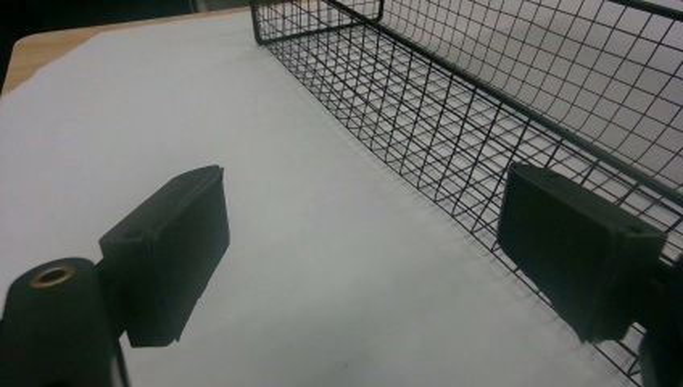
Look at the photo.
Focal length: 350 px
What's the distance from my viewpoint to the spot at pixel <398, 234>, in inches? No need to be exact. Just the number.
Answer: 7
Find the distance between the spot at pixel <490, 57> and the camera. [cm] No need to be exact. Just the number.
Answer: 35
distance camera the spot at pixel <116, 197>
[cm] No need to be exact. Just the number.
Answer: 19
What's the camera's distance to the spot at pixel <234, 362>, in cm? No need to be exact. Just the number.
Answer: 13
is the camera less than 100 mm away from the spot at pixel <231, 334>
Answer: no
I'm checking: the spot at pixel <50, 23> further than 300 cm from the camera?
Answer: no
